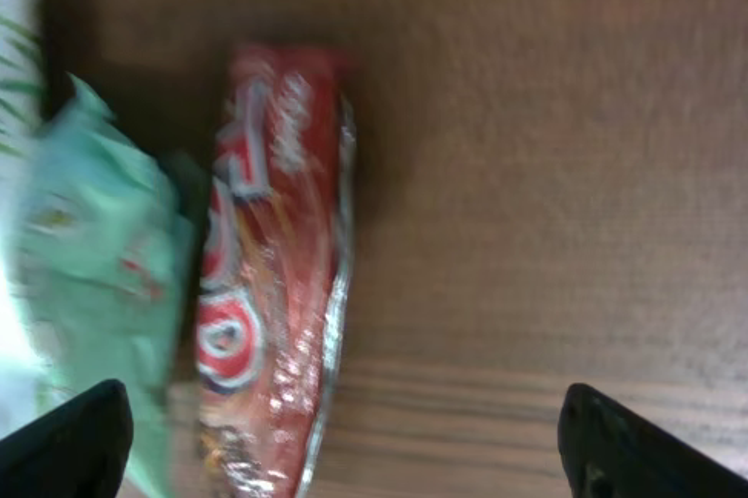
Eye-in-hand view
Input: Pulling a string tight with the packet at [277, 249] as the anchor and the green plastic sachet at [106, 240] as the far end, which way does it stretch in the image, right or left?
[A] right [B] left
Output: B
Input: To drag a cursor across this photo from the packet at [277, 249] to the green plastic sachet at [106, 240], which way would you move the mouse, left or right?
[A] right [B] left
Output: B
